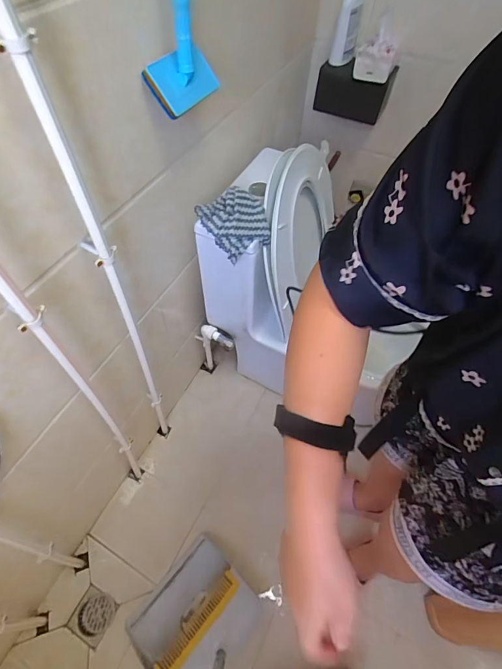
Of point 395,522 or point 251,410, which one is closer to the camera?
point 395,522

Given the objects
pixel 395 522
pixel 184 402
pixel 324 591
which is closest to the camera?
pixel 324 591

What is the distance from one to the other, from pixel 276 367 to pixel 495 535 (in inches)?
32.14

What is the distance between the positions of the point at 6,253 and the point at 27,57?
25.1cm

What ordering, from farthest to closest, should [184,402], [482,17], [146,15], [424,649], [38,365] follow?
[184,402] > [424,649] > [482,17] > [38,365] > [146,15]

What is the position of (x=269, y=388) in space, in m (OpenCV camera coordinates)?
(0.060, 0.191, 1.370)

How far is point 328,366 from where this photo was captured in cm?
34.3

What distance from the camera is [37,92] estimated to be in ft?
1.179

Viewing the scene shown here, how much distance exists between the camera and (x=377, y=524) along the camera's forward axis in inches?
46.61

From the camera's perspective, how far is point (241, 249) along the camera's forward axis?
786 mm

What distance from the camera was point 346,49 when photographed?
96.7 cm

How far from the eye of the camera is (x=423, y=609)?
1088mm

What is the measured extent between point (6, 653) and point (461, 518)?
1147 millimetres

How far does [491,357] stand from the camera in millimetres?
283

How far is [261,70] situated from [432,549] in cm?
113.7

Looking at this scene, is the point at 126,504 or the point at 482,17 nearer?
the point at 482,17

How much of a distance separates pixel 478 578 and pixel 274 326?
25.37 inches

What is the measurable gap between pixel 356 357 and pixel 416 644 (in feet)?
3.545

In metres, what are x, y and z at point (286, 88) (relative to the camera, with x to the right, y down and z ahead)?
(0.107, -0.752, 1.077)

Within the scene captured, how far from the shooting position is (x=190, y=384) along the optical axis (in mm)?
1418

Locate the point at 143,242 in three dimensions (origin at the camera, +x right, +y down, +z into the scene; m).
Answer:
(-0.241, -0.207, 0.794)

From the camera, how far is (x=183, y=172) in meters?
0.759

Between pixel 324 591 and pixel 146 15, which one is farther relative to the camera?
pixel 146 15
